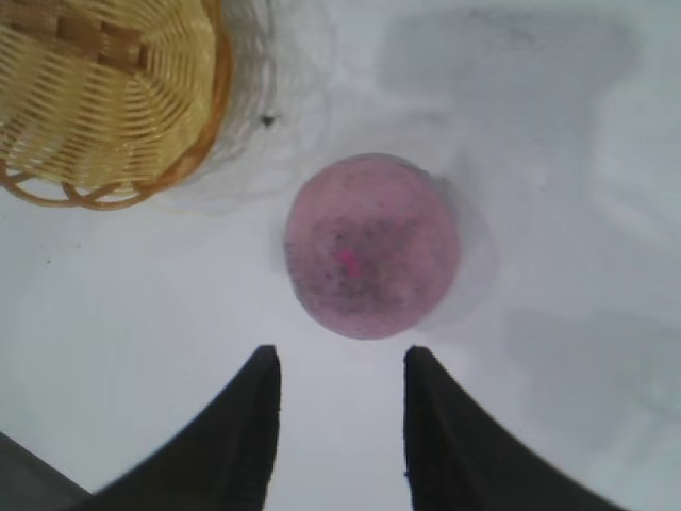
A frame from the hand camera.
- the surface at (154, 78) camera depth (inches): 9.5
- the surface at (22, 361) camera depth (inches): 12.7
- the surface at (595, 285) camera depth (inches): 8.9
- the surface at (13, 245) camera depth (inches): 11.9
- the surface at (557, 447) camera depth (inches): 9.7
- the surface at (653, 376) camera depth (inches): 9.0
